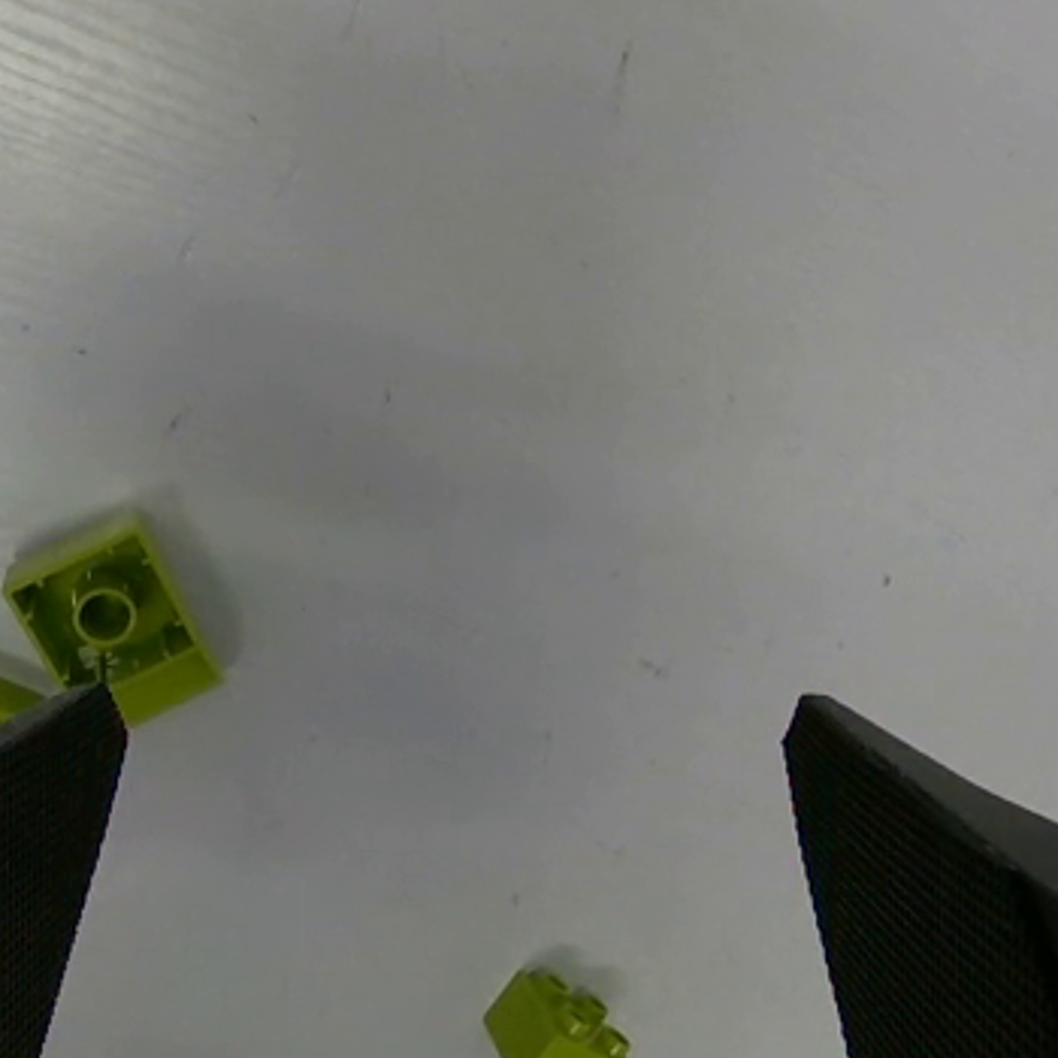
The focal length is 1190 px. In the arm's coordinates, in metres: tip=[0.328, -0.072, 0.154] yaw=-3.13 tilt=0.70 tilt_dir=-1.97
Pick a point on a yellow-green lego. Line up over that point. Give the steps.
Yellow-green lego: at (566, 1044)
Where the gripper would land: (280, 498)
Error right in the picture ≈ 0.067 m
Error up in the picture ≈ -0.148 m
Picture right, in the arm's axes = (cos(yaw), sin(yaw)) = (cos(-3.13), sin(-3.13)) = (-1.000, -0.012)
Picture up, in the arm's axes = (-sin(yaw), cos(yaw)) = (0.012, -1.000)
Move = error right × picture right + error up × picture up = 0.067 × (-1.000, -0.012) + (-0.148) × (0.012, -1.000) = (-0.069, 0.147) m
New position = tip + move = (0.328, -0.072) + (-0.069, 0.147) = (0.259, 0.075) m
Length of the move = √((-0.069)² + 0.147²) = 0.162 m
Lined up before the move (within 0.02 m)? 0.162 ≥ 0.02, so no
